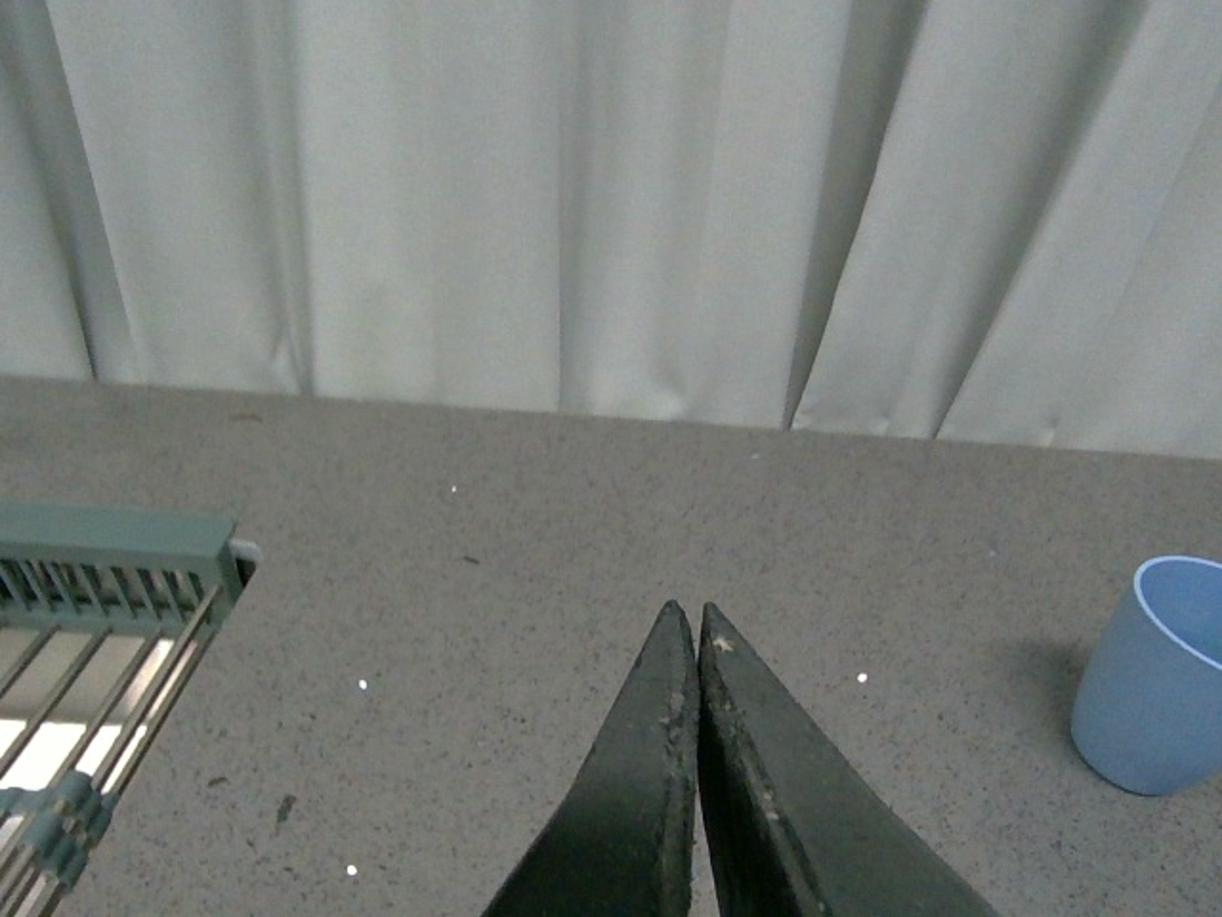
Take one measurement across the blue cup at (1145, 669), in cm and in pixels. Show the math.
Actual span ≈ 11.6 cm
Edges: (1145, 560), (1145, 795)
Apparent span = 795 - 560 = 235 px
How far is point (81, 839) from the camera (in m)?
0.33
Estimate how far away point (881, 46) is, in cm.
48.7
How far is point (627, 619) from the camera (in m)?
0.43
